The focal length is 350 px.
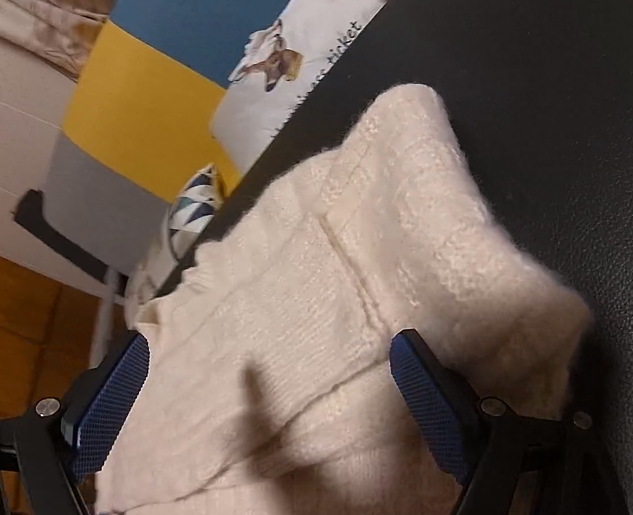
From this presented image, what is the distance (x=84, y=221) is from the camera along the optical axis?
98.7 cm

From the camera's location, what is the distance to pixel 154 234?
1.017 m

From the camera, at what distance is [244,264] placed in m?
0.244

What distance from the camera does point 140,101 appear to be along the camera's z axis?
0.781 meters

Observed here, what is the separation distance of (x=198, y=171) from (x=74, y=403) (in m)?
0.937

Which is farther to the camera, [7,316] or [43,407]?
[7,316]

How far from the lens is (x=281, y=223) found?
0.221m

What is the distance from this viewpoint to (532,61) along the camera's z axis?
11.6 cm

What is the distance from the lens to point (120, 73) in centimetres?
73.5

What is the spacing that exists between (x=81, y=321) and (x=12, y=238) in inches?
20.39

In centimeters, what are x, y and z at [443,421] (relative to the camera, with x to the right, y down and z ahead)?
(3.2, 4.0, 7.6)

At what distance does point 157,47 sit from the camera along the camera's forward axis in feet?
2.325

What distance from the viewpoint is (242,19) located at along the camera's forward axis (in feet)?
2.289

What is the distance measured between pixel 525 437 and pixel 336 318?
0.303 feet

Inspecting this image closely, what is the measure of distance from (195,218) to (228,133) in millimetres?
228

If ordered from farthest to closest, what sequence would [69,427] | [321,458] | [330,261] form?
1. [330,261]
2. [321,458]
3. [69,427]

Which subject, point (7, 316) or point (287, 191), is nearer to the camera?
point (287, 191)

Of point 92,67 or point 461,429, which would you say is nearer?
point 461,429

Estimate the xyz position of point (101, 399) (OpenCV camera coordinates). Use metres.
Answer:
(-0.052, 0.036, 0.069)

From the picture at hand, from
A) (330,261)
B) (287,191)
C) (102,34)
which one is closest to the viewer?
(330,261)

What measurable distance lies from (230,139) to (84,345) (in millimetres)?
1191

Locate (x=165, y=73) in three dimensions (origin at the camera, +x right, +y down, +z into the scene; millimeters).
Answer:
(-375, -473, 749)

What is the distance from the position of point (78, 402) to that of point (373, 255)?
11.4 centimetres
